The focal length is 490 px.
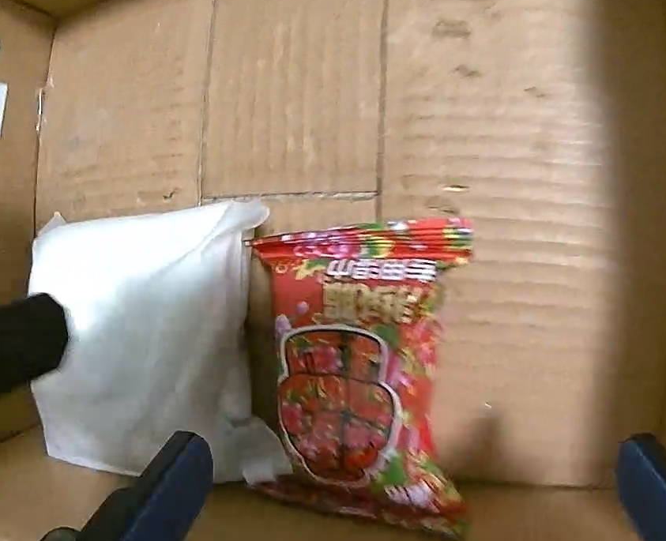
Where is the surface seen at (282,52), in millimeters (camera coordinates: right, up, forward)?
(-24, 91, 188)

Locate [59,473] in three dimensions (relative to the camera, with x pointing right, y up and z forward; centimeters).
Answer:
(-12.3, -8.4, 17.4)

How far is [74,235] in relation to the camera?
0.18 m

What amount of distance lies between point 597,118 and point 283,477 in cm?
17.8

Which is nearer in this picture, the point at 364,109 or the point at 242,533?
the point at 242,533

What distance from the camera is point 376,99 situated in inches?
7.01

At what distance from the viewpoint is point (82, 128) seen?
8.74 inches

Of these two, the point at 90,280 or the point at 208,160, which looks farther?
the point at 208,160

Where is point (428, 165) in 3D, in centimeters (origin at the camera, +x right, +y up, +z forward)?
(3.4, 3.9, 17.4)

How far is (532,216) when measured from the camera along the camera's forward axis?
163mm

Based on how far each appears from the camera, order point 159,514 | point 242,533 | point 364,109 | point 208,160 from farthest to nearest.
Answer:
point 208,160
point 364,109
point 242,533
point 159,514

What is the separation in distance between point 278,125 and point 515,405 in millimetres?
144

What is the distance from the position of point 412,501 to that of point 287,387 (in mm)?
59

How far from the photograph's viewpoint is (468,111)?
168 millimetres

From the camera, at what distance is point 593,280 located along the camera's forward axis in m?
0.16

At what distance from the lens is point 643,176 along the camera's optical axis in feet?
0.49

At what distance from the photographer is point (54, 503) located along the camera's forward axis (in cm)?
15.1

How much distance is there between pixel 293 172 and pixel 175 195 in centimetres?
5.7

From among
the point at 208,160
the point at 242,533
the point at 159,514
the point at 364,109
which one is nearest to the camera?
the point at 159,514

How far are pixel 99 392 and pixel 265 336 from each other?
70mm

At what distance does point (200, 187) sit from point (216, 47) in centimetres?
6.3

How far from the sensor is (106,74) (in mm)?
217

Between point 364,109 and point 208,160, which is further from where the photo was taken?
point 208,160
